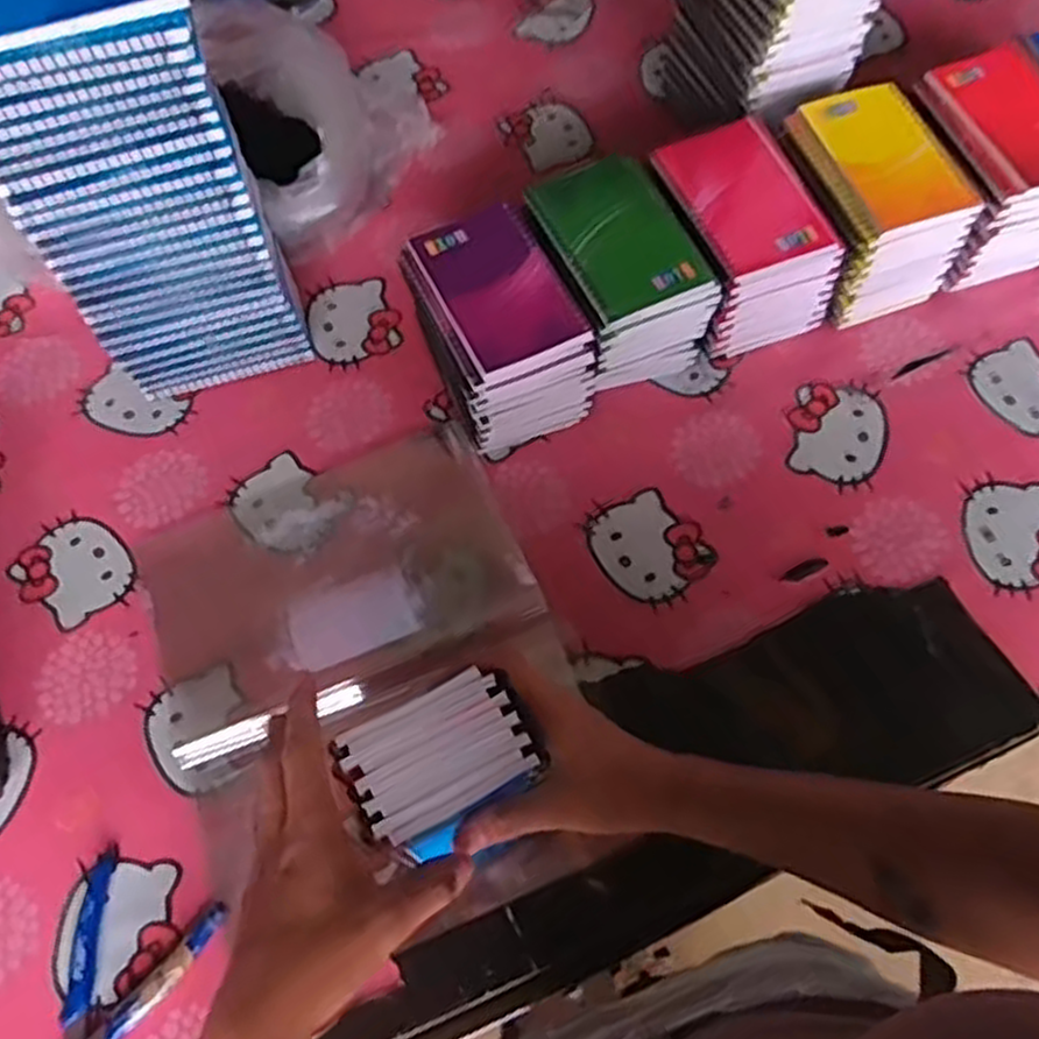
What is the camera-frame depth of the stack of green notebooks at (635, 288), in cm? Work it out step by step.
Opposite edges: (591, 164), (673, 376)
True size across the line of sight: about 16.7 cm
Size in pixels = sqrt((673 - 591)^2 + (376 - 164)^2) = 227 px
Focal length: about 890 px
Distance = focal length * true size / size in pixels = 890 * 16.7 / 227 = 65.5 cm
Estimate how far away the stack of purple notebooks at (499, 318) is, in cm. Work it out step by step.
Opposite edges: (456, 222), (552, 434)
True size across the line of sight: about 16.8 cm
Size in pixels = sqrt((552 - 456)^2 + (434 - 222)^2) = 233 px
Distance = focal length * true size / size in pixels = 890 * 16.8 / 233 = 64.2 cm
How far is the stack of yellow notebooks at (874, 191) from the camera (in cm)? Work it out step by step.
Opposite edges: (864, 86), (919, 304)
True size across the line of sight: about 17.1 cm
Size in pixels = sqrt((919 - 864)^2 + (304 - 86)^2) = 225 px
Distance = focal length * true size / size in pixels = 890 * 17.1 / 225 = 67.6 cm
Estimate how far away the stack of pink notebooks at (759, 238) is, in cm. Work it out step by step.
Opposite edges: (723, 125), (789, 339)
True size across the line of sight: about 17.0 cm
Size in pixels = sqrt((789 - 723)^2 + (339 - 125)^2) = 224 px
Distance = focal length * true size / size in pixels = 890 * 17.0 / 224 = 67.5 cm
